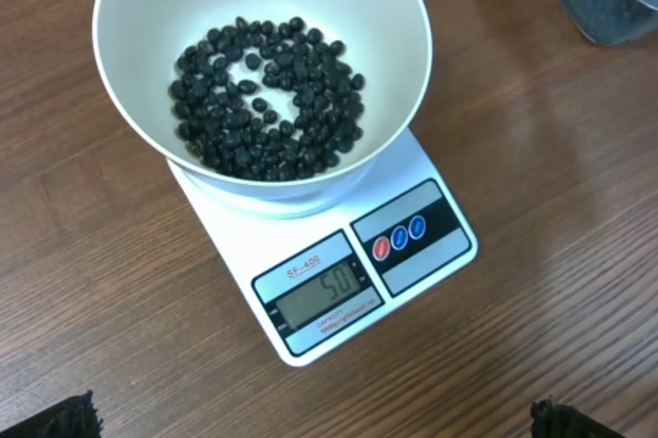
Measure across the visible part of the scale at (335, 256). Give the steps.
Actual size ≈ 15.0 cm
Edges: (229, 268), (426, 155)
Size in the image = √((426 - 229)² + (268 - 155)²) = 227 px
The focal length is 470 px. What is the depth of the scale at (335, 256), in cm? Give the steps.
Depth = focal length · actual size / size in the image = 470 · 15.0 / 227 = 31.1 cm
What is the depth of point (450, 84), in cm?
35.8
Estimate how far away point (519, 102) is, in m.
0.36
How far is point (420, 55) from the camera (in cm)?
24.5
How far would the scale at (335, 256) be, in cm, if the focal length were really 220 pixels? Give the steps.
Depth = focal length · actual size / size in the image = 220 · 15.0 / 227 = 14.5 cm
